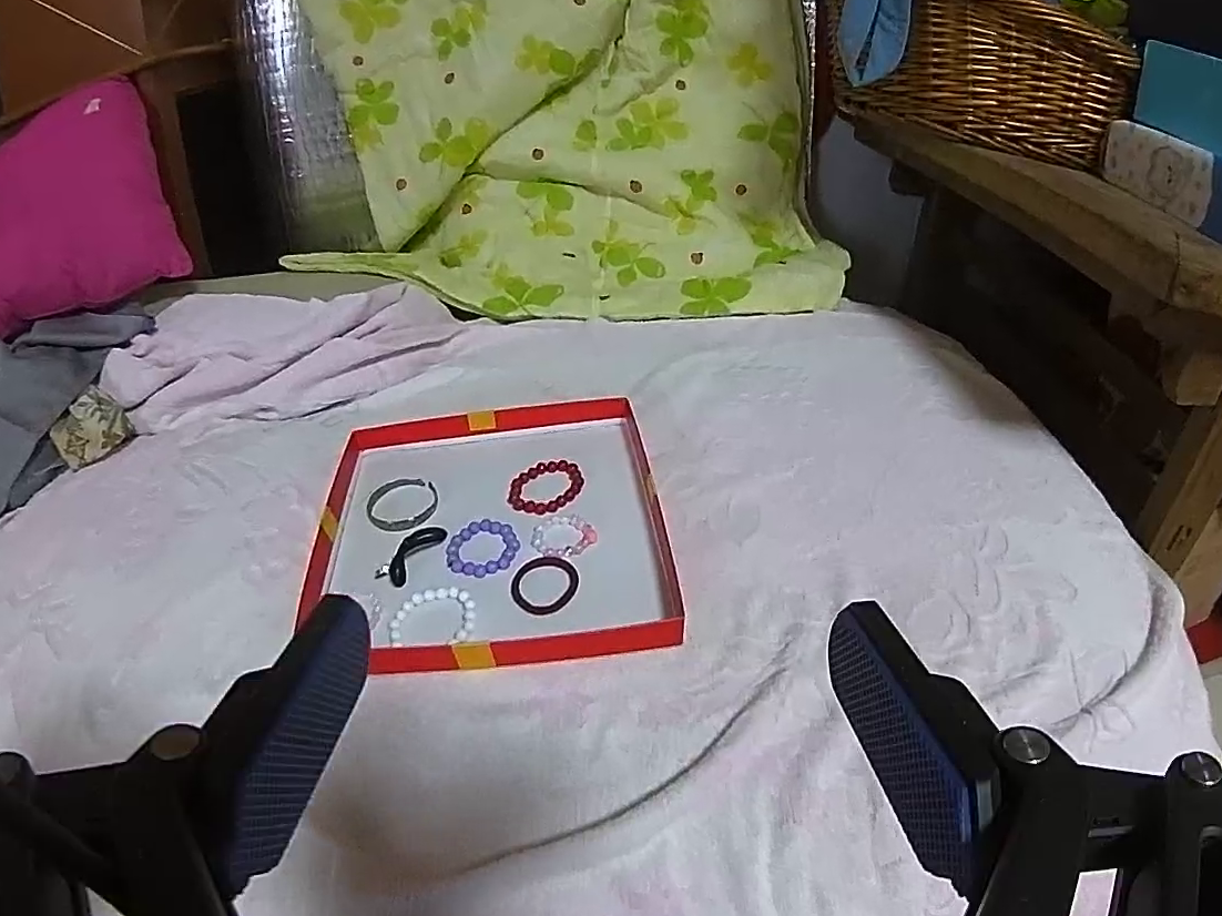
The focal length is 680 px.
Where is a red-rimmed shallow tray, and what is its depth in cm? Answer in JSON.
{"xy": [653, 538], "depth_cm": 51.8}
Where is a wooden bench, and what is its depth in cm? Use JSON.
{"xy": [1171, 257], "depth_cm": 37.4}
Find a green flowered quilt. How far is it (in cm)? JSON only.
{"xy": [550, 2], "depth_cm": 90.1}
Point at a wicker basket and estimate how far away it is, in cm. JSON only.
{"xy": [983, 69], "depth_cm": 62.9}
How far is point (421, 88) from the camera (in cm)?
97.5
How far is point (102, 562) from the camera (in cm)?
51.4
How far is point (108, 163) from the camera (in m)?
0.761
